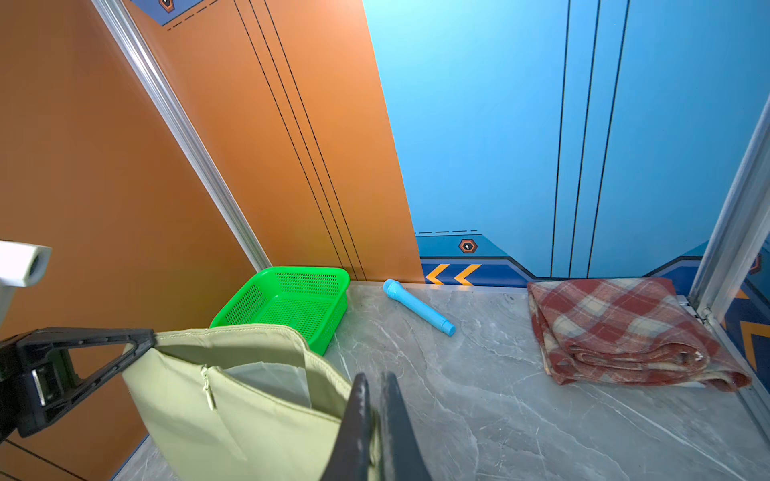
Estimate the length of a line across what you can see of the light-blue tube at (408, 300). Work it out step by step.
Real size ≈ 22.6 cm
Edges: (384, 282), (452, 334)
Size in the image = √((452 − 384)² + (334 − 282)²) = 86 px
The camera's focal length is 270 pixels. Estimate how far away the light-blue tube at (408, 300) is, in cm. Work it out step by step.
Depth = focal length × real size / size in the image = 270 × 22.6 / 86 = 71.0 cm
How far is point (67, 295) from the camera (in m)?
0.58
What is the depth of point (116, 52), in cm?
66.1
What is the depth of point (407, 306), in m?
0.71
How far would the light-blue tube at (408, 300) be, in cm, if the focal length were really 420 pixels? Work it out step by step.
Depth = focal length × real size / size in the image = 420 × 22.6 / 86 = 110.4 cm
